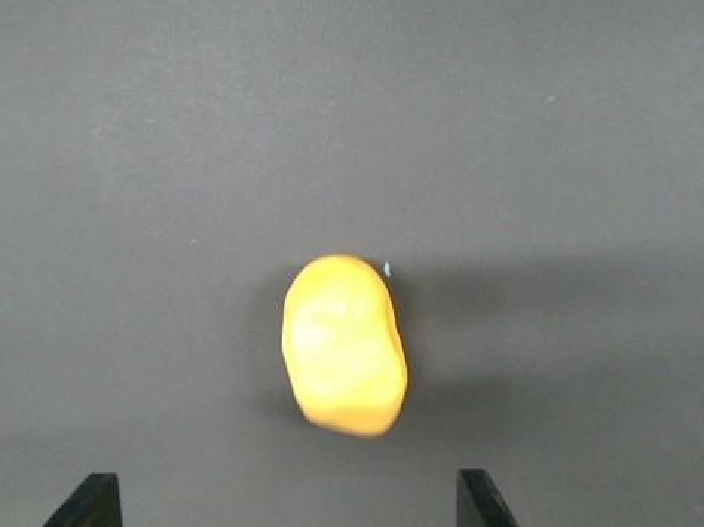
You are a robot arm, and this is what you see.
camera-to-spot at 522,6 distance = 11.8 inches
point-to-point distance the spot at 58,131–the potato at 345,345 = 7.5 inches
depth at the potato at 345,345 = 10.7 inches
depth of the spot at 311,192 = 12.2 inches
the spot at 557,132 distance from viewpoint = 12.1 inches
